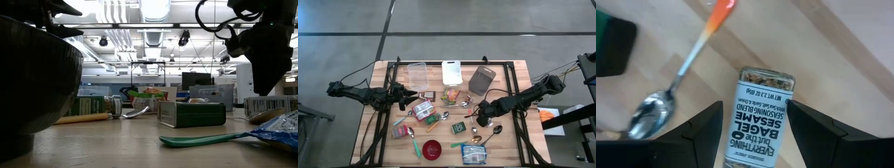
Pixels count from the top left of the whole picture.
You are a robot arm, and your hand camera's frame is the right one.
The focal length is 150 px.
Image vertical correction to aim the gripper at the orange-handled spoon at (x=689, y=61) ... up
the orange-handled spoon at (x=689, y=61) forward separation from fingertips along the approach axis (cm) ... 5.7
sideways offset of the orange-handled spoon at (x=689, y=61) from fingertips (cm) ... left by 6.7
